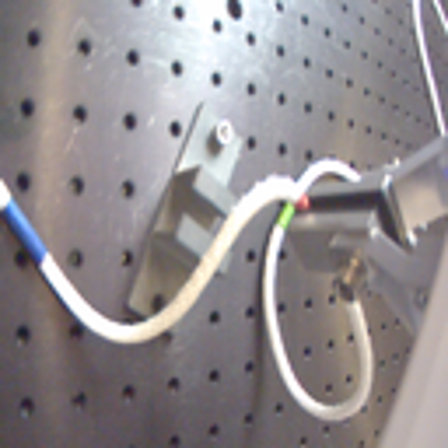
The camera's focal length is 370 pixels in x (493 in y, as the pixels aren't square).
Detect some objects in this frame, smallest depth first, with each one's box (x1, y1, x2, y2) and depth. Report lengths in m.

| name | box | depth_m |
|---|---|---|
| white cable | [38, 175, 301, 343] | 0.122 |
| gray metal bracket | [130, 105, 242, 315] | 0.159 |
| silver screw | [214, 119, 234, 147] | 0.190 |

